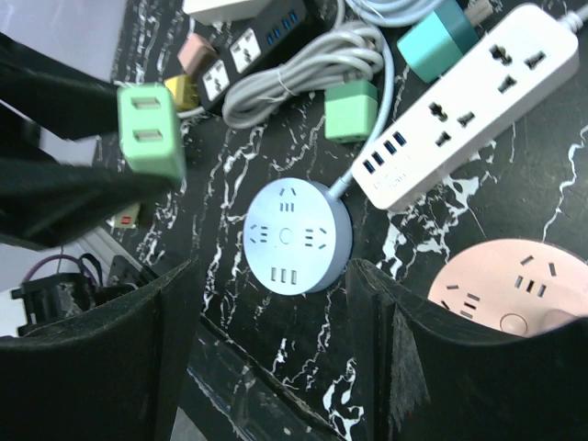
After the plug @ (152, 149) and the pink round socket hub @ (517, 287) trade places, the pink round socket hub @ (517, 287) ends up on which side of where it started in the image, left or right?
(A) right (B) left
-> B
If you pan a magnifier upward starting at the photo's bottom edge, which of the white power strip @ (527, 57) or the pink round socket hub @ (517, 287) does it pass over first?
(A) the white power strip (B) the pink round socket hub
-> B
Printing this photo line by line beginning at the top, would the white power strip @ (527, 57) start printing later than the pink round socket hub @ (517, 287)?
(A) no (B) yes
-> A
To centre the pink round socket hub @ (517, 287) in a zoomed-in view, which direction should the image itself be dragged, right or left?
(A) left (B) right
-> A
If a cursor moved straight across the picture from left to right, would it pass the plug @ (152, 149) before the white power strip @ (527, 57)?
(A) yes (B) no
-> A
